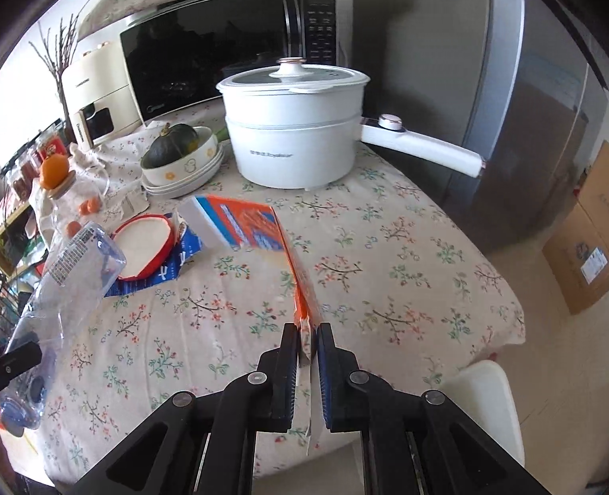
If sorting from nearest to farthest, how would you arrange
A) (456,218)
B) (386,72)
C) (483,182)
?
(483,182)
(456,218)
(386,72)

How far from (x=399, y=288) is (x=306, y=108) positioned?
0.813 feet

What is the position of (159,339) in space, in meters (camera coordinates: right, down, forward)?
(-0.171, 0.103, 0.236)

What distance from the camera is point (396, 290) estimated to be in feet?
0.88

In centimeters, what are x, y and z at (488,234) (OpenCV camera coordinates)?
(50.6, -4.8, 53.8)

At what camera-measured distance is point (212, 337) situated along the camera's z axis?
0.24m

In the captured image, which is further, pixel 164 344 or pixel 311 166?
pixel 311 166

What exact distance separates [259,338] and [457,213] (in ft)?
1.54

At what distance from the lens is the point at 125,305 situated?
26.5 cm

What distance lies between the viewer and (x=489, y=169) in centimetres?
34.5

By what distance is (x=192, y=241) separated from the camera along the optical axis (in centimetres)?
29.5

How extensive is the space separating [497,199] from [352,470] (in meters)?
0.58

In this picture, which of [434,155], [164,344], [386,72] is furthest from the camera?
[386,72]

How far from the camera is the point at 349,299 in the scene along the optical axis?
0.862ft

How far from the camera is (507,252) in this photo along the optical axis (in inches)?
26.32

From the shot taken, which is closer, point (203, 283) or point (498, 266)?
point (203, 283)

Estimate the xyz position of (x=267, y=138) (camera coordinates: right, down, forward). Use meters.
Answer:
(-0.050, -0.151, 0.312)

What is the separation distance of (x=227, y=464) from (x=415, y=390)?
0.22m

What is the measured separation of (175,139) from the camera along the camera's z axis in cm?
35.2

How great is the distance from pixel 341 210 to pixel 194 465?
347mm

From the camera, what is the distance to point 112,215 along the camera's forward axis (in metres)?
0.40

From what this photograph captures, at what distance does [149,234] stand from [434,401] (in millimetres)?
413

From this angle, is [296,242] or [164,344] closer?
[164,344]
